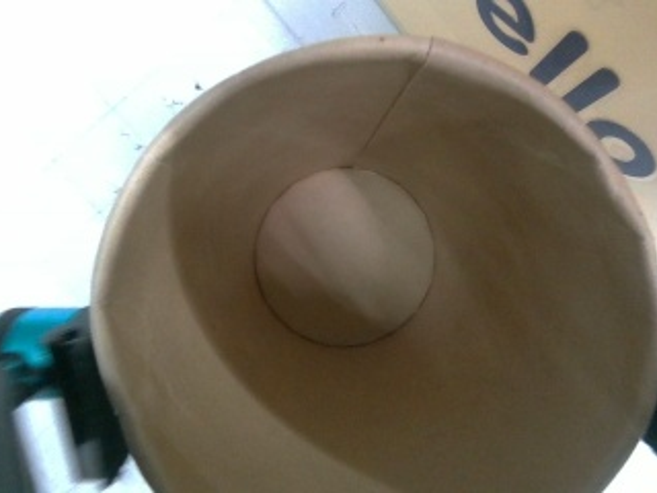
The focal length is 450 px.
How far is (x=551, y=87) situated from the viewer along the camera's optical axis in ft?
0.28

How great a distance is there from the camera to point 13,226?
0.13 m

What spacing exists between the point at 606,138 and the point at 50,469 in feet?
0.55

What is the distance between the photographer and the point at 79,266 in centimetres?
13.2

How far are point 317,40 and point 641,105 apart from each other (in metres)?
0.09

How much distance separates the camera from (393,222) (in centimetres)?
13.0

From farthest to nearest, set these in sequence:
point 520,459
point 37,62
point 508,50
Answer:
point 37,62
point 508,50
point 520,459

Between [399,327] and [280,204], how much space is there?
5.0cm

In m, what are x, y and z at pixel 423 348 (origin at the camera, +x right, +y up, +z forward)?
(0.022, -0.023, 0.103)

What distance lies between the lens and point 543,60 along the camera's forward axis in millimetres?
82

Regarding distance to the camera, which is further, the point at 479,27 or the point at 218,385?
the point at 479,27

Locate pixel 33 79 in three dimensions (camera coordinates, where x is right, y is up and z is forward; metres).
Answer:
(-0.085, 0.049, 0.127)

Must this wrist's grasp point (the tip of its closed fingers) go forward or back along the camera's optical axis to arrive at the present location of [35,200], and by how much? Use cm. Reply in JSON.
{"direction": "forward", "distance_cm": 1.8}

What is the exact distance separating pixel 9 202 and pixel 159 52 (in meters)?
0.06

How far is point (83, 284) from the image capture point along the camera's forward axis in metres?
0.13

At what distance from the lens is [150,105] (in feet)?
0.42

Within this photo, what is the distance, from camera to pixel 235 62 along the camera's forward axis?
12.8cm

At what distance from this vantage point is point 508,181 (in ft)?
0.22

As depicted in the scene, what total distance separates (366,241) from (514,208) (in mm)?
62

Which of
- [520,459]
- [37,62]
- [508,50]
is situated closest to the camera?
[520,459]

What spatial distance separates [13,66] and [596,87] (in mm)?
148

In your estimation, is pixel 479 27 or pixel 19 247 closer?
pixel 479 27

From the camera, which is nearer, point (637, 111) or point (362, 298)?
point (637, 111)

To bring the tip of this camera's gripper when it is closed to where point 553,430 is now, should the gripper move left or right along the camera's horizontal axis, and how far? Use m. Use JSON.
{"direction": "right", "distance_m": 0.023}

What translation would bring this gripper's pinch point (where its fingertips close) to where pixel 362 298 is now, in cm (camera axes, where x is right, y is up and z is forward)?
(0.3, -0.9, 1.9)

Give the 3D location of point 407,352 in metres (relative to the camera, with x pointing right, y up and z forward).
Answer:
(0.019, -0.025, 0.107)

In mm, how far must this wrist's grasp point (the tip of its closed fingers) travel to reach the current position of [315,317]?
21
